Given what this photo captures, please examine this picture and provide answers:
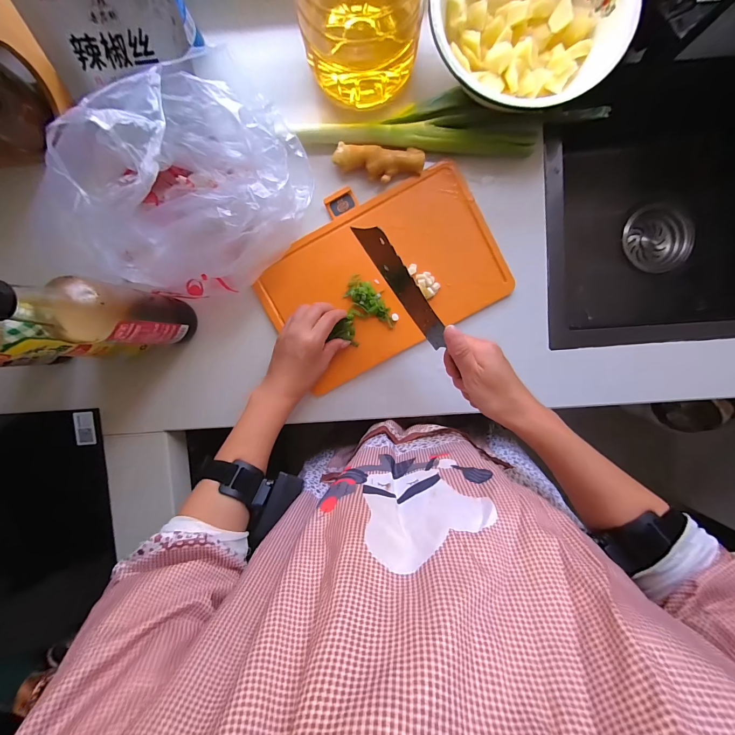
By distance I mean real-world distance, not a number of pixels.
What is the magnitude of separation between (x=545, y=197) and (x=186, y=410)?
60.2 cm

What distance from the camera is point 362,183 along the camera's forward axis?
45.9cm

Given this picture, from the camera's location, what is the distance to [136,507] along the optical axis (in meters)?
0.47

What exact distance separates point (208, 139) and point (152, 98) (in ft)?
0.31

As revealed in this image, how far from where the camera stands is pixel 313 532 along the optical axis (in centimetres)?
23.3

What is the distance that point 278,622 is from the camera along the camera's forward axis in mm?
175

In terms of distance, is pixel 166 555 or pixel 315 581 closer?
pixel 315 581

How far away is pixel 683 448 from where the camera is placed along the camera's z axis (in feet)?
4.54

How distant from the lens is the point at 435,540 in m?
0.20

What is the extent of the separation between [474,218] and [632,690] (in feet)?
1.53

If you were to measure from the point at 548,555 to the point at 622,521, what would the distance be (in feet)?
0.43

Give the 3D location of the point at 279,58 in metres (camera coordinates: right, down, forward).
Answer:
(-0.166, -0.586, 0.617)

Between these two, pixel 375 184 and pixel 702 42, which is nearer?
pixel 375 184

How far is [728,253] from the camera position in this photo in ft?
2.12

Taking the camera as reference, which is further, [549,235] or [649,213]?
[649,213]

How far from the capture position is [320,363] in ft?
1.38

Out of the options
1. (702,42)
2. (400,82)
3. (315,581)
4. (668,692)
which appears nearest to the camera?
(668,692)

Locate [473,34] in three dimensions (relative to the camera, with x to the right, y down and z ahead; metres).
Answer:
(0.132, -0.414, 0.404)

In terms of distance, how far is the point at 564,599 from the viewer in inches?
6.67

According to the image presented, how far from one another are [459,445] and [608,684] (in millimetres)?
222

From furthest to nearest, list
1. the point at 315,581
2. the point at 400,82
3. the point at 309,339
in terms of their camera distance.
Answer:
the point at 400,82 > the point at 309,339 > the point at 315,581

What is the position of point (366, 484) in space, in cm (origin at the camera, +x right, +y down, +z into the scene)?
(-0.1, 10.1, 28.0)

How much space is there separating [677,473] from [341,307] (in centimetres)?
177.1
